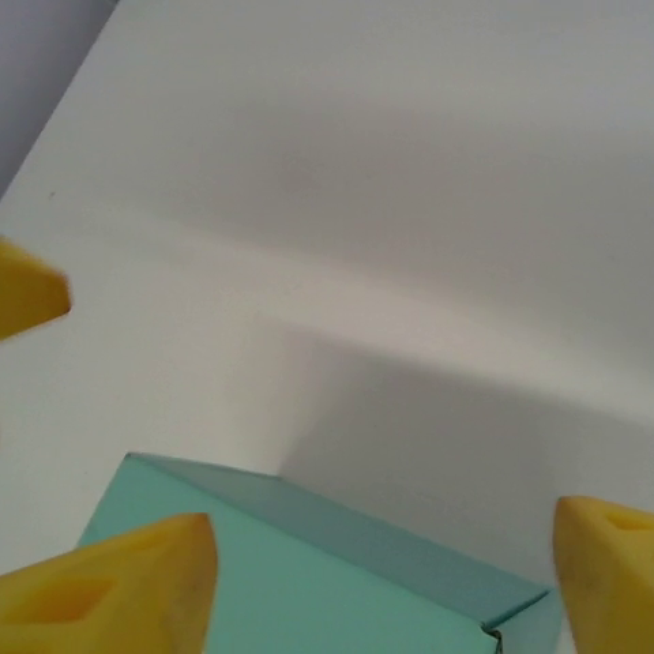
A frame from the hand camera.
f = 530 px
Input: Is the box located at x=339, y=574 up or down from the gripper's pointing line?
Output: down
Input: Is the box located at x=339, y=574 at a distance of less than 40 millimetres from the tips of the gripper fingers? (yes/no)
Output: no
